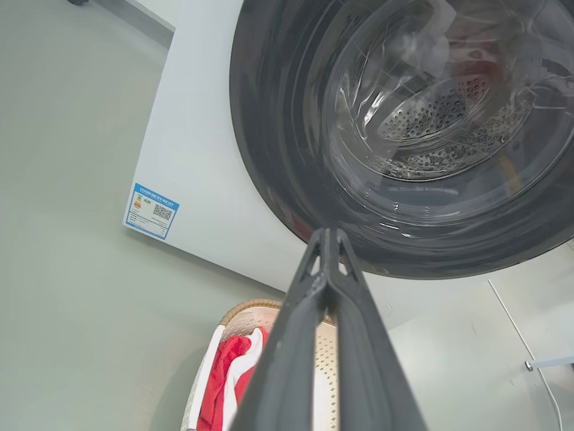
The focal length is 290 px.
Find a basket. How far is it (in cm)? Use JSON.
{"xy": [253, 315], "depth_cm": 45.4}
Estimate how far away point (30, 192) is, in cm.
46.8
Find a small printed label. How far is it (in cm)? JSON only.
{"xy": [152, 210], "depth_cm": 49.1}
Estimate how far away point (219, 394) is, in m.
0.396
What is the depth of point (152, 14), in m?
0.950
